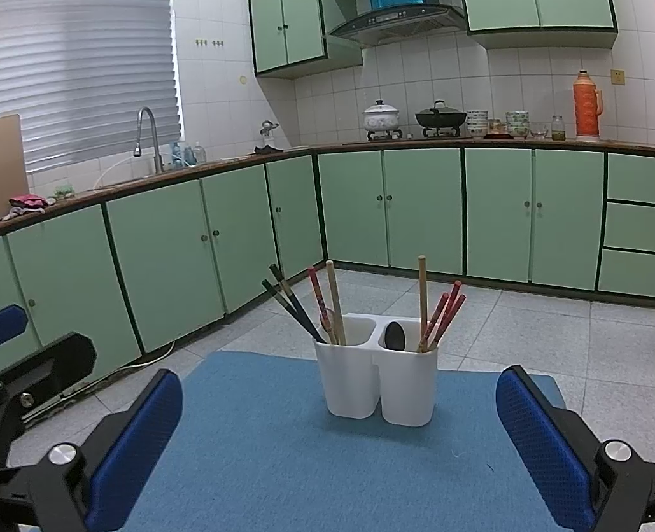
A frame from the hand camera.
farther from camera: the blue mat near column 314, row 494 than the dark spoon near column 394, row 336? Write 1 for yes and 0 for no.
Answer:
0
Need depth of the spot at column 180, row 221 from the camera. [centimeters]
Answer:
164.7 centimeters
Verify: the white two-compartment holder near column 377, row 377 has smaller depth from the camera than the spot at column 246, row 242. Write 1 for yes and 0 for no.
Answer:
1
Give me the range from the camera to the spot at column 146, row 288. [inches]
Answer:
61.1 inches
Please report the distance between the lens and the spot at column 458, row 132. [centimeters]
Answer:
209.8 centimeters
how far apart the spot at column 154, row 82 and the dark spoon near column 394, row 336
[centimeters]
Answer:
217.1 centimeters
